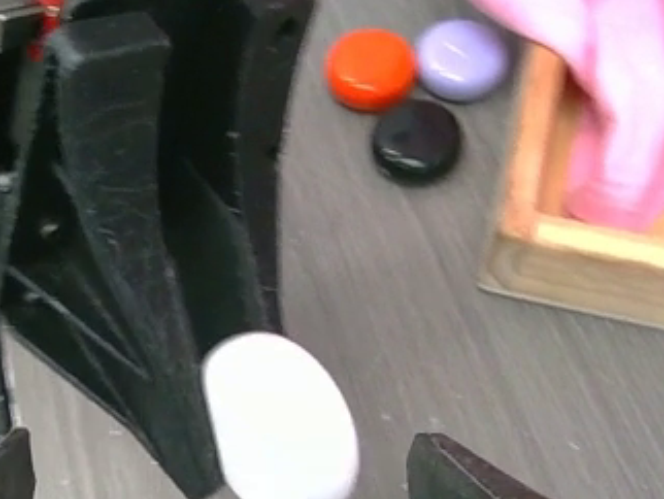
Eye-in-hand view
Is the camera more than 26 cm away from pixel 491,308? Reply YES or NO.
YES
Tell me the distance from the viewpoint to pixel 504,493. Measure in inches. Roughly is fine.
From the lens, pixel 504,493 is about 4 in away.
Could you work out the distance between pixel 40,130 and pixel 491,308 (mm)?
The 3D distance between pixel 40,130 and pixel 491,308 comes to 286 mm.
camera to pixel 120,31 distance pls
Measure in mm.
From the lens, pixel 120,31 is about 155 mm away.
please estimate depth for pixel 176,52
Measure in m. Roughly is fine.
Measured from the camera, pixel 176,52 is 0.19 m away.
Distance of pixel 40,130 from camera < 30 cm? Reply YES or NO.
YES
